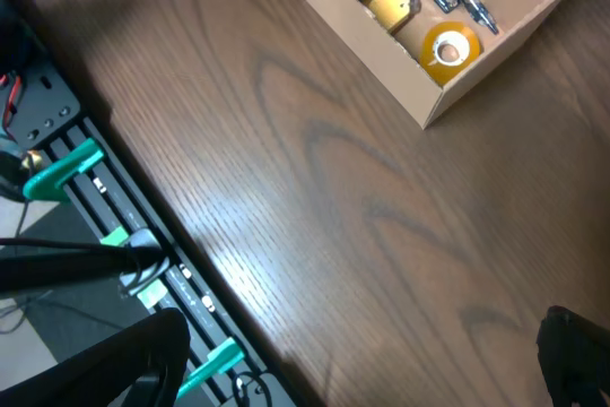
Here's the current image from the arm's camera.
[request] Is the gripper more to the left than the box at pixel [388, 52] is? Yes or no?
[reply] yes
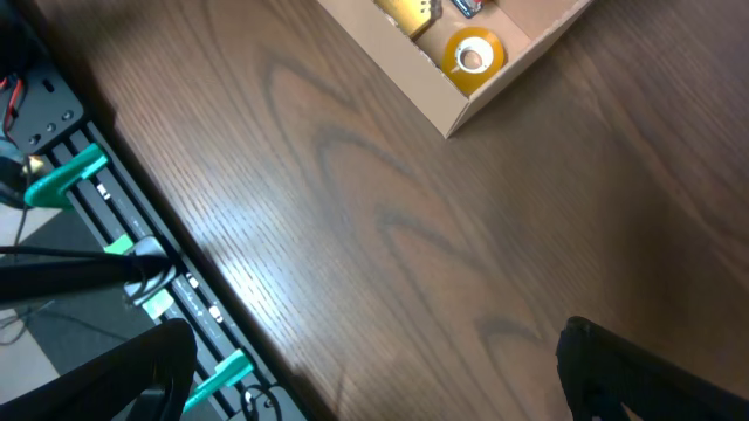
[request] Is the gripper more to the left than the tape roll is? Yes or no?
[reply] yes
